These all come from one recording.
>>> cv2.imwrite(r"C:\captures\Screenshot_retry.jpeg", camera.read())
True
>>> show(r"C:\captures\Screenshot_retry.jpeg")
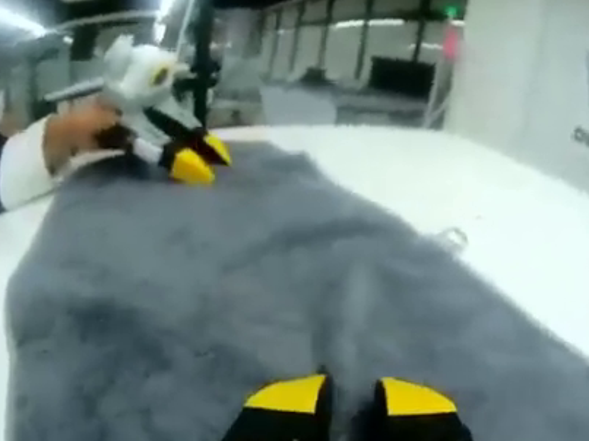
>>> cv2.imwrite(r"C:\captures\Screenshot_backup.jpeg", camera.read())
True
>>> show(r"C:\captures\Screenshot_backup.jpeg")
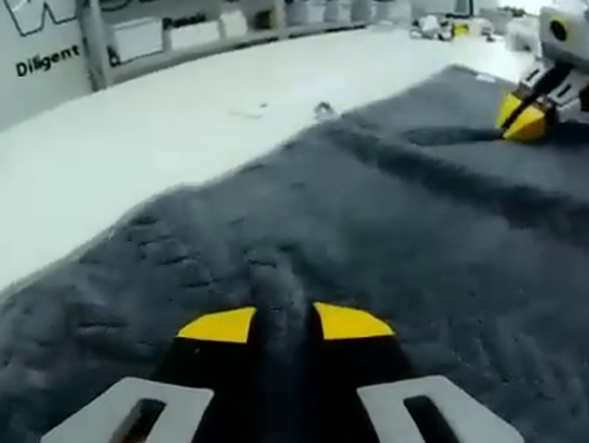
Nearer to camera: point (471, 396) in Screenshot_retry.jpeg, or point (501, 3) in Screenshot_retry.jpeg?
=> Point (471, 396) in Screenshot_retry.jpeg.
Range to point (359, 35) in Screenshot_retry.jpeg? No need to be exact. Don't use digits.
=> Three hundred seventy-nine centimetres.
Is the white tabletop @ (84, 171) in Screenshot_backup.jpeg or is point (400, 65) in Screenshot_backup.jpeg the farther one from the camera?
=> Point (400, 65) in Screenshot_backup.jpeg.
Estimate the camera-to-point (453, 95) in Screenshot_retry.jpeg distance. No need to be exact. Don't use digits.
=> Two hundred eighteen centimetres.
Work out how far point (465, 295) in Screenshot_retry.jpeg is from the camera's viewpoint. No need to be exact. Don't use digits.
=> Eighteen centimetres.
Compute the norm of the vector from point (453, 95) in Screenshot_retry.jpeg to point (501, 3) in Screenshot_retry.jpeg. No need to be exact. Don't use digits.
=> Ninety-six centimetres.
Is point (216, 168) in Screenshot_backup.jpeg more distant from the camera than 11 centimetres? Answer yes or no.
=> Yes.
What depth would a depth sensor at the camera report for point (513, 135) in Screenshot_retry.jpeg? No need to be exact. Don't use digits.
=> One hundred eighty-seven centimetres.
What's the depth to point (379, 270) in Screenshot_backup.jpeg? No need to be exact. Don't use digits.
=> Fifteen centimetres.
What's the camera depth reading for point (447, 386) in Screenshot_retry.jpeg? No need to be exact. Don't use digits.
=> Twelve centimetres.
